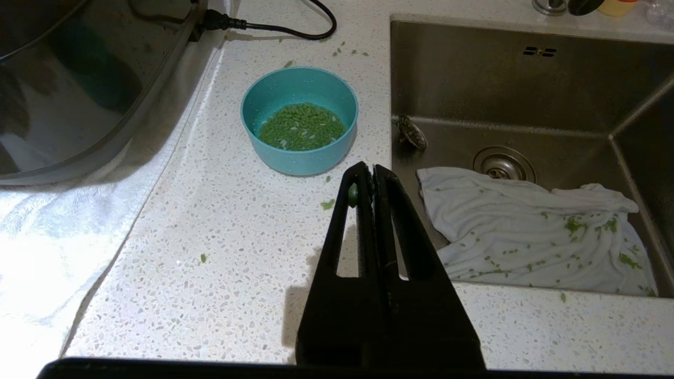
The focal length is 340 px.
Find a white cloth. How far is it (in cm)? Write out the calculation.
Position in the image: (532, 231)
Opposite edges: (431, 222), (640, 239)
Size in pixels = sqrt((640 - 431)**2 + (239 - 222)**2) = 210 px
Physical size ~ 33.3 cm
Distance = focal length * physical size / size in pixels = 340 * 33.3 / 210 = 53.9 cm
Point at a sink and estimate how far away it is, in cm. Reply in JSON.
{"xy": [526, 78], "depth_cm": 53.0}
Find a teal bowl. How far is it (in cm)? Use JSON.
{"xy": [300, 119], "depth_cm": 34.5}
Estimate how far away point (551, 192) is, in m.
0.525
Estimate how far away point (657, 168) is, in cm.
52.6
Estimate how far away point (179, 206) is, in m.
0.303
